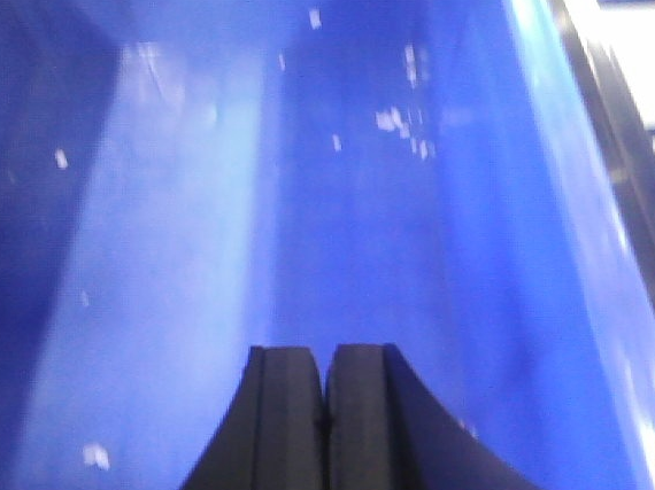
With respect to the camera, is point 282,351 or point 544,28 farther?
point 544,28

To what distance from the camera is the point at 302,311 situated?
13.61 inches

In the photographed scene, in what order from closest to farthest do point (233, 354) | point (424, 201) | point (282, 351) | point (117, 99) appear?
point (282, 351) < point (233, 354) < point (424, 201) < point (117, 99)

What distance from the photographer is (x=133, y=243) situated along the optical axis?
0.37 metres

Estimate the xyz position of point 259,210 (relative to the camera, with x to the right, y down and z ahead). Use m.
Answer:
(-0.046, -0.023, 0.385)

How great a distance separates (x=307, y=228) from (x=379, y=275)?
0.192 ft

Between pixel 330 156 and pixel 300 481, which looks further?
pixel 330 156

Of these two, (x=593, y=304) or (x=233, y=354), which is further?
(x=233, y=354)

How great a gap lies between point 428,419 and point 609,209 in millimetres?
124

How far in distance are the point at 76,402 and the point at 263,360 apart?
0.860ft

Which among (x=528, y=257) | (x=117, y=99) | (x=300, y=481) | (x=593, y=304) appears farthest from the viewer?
(x=117, y=99)

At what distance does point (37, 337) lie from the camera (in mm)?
340

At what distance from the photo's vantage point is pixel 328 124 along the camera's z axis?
1.393 ft

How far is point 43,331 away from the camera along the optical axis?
342 millimetres

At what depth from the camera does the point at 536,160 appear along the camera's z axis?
210 millimetres

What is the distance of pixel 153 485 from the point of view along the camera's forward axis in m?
0.30

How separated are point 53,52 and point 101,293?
233 millimetres

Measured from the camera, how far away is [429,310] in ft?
1.13

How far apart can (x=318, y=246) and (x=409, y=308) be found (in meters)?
0.07

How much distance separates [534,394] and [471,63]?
0.17 metres

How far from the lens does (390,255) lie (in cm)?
36.5

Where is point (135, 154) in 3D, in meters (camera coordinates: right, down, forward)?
(-0.140, -0.066, 0.412)

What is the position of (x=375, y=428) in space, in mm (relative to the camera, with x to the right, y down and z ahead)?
(7, 28, 88)
